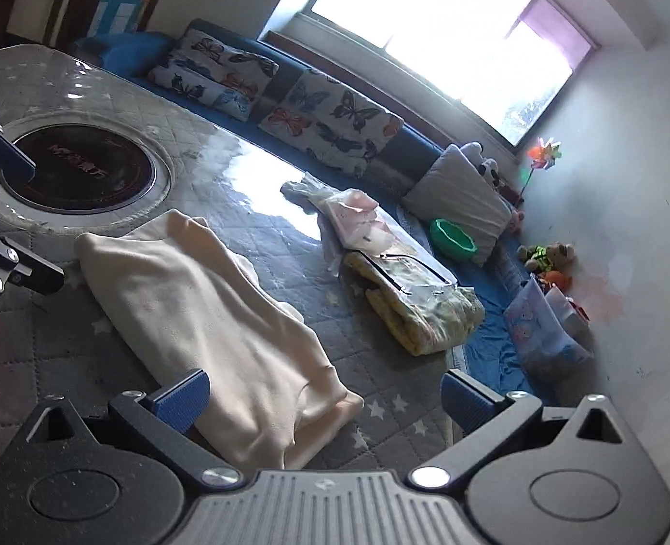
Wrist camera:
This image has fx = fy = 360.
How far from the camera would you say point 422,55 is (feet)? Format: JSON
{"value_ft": 7.8}
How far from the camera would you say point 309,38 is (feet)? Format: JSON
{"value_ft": 7.3}
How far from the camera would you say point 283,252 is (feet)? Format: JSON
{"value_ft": 1.6}
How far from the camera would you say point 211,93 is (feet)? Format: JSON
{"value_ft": 5.2}
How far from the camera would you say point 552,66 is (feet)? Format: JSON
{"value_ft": 7.3}
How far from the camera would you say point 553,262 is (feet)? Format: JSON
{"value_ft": 5.7}
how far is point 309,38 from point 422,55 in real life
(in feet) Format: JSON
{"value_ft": 2.9}
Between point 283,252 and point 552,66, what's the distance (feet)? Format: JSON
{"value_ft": 10.2}
